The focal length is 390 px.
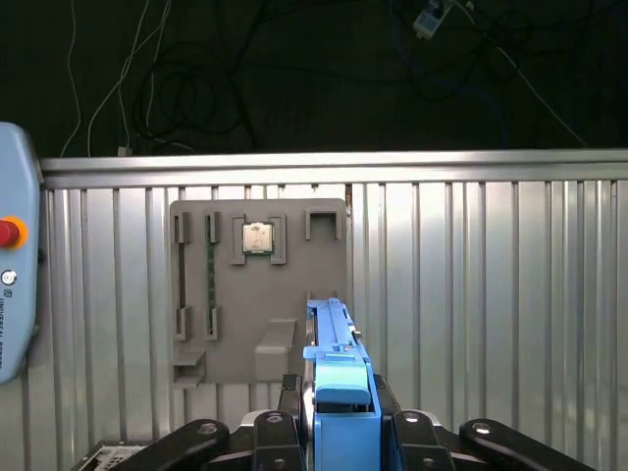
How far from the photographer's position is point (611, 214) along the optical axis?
1.519ft

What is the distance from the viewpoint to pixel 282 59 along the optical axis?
1.276 meters

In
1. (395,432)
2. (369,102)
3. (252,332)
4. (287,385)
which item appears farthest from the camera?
(369,102)

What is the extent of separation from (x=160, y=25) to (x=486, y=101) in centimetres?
111.8

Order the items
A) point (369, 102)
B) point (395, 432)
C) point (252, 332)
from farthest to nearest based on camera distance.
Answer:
point (369, 102)
point (252, 332)
point (395, 432)

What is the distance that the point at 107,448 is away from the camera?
17.78 inches

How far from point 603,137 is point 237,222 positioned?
1396 mm

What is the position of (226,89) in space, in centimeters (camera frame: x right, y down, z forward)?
(-29.1, -50.1, 128.3)

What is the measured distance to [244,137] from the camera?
128.5 centimetres

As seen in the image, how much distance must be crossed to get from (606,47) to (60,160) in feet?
5.279

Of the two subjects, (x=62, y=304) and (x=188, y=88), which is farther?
(x=188, y=88)

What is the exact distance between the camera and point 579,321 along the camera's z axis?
46.5 cm

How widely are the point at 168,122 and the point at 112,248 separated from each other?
3.128 feet

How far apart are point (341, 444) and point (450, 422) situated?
41.4cm

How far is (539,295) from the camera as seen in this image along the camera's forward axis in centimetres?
46.4

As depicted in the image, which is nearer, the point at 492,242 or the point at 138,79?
the point at 492,242

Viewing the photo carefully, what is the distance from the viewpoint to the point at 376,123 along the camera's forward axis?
1283 mm

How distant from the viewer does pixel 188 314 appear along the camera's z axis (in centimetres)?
44.8

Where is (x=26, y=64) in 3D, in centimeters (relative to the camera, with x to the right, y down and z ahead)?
(-97.6, -60.0, 130.6)

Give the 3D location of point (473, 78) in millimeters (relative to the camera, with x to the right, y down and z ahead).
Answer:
(530, -540, 1279)

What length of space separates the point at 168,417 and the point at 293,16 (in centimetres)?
125.2

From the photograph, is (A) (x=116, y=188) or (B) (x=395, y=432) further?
(A) (x=116, y=188)

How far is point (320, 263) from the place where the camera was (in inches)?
17.97
